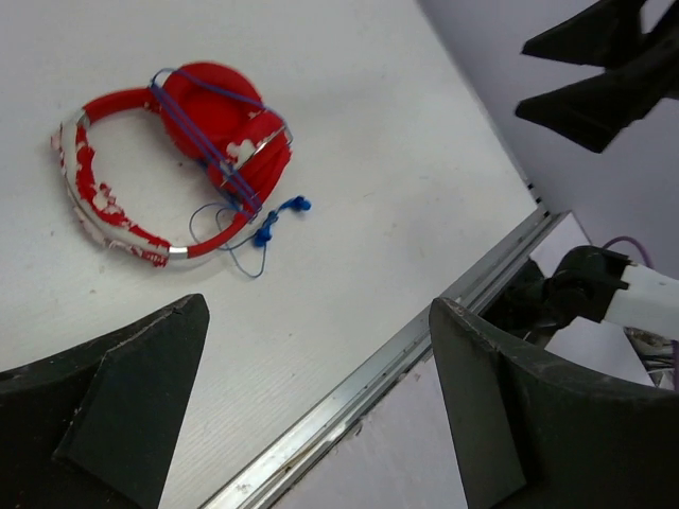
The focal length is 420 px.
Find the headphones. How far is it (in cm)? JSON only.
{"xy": [215, 117], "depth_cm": 36.6}
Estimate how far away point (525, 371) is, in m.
0.079
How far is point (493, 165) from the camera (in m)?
0.688
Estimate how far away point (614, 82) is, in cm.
30.6
